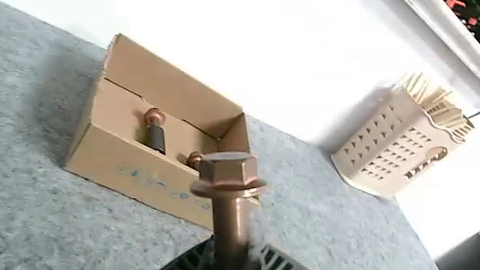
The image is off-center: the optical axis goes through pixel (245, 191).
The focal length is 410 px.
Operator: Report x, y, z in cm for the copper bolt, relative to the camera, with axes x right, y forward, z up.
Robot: (-0.4, 10.2, 0.1)
